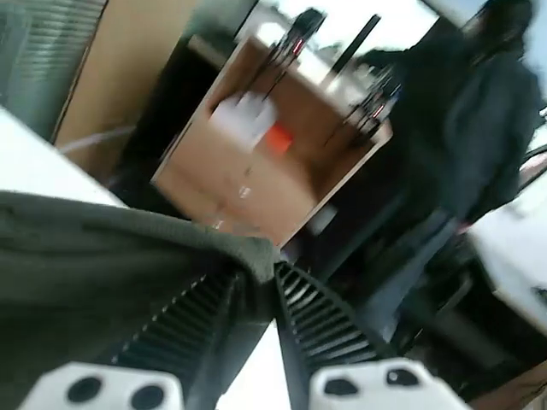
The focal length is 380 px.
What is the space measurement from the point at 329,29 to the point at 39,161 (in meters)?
2.10

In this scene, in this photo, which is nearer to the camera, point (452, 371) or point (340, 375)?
point (340, 375)

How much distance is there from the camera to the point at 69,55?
148.4cm

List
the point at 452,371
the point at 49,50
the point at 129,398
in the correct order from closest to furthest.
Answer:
the point at 129,398
the point at 49,50
the point at 452,371

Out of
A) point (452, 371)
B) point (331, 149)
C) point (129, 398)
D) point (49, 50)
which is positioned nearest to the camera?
point (129, 398)

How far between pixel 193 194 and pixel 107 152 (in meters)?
0.71

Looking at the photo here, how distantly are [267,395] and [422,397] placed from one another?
473mm

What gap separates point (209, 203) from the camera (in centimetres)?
161.6

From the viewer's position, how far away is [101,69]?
5.338ft

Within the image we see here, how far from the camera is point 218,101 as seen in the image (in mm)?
1645

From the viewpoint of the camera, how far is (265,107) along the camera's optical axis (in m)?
1.70

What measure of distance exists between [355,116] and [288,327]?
152.5 centimetres

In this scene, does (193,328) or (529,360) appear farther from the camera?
(529,360)

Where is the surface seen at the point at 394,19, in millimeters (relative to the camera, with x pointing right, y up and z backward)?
(627, 1039, -2159)

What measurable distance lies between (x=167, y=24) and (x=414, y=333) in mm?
1908

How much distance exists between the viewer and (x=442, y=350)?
2166 millimetres

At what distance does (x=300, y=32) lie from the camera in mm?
1586

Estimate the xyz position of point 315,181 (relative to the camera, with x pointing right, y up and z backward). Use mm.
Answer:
(141, 99, -1601)

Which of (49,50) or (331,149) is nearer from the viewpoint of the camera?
(49,50)

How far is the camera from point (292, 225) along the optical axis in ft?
4.73

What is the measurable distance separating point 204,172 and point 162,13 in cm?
74.8

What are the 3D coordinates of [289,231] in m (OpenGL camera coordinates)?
(0.027, -0.097, -1.449)

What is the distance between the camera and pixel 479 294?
1.92 metres
